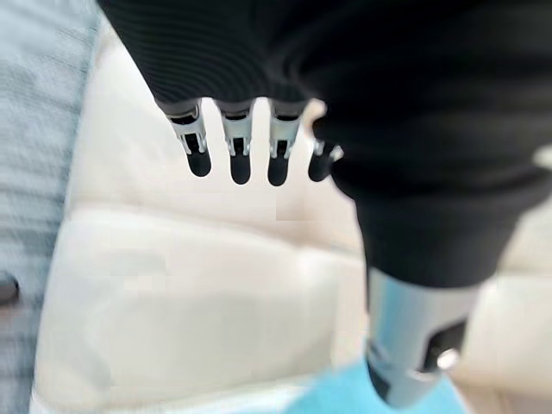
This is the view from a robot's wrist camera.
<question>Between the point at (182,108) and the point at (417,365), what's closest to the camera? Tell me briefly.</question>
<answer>The point at (417,365).</answer>
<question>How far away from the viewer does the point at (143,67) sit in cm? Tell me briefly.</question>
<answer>Close to 7.3 centimetres.</answer>
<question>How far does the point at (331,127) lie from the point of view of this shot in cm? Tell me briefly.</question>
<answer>About 6.1 centimetres from the camera.</answer>
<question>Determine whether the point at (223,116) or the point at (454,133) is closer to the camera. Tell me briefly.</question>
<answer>Looks like the point at (454,133).</answer>
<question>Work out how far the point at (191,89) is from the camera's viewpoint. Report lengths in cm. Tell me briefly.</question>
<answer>Depth: 8.2 centimetres.</answer>
